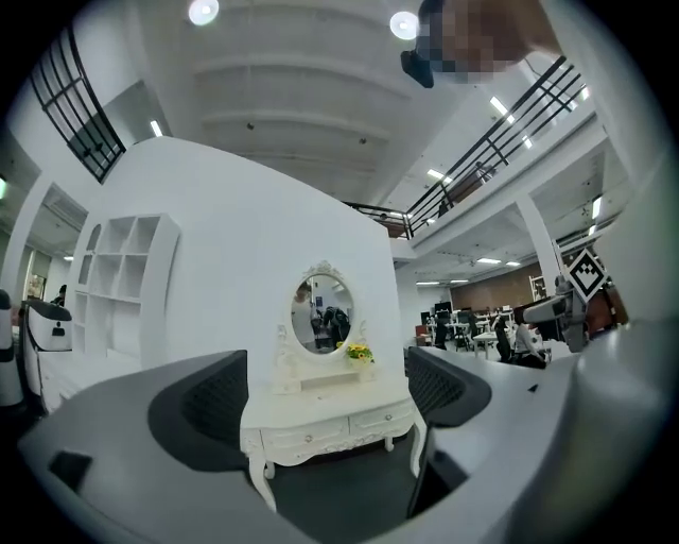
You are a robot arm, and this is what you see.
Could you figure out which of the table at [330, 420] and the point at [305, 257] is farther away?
the point at [305, 257]

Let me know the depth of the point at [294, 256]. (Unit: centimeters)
118.1 cm

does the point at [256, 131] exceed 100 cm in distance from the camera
yes

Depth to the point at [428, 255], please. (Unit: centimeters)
343.5 cm

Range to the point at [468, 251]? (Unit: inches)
137.3 in

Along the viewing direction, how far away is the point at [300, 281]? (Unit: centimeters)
109.3 cm

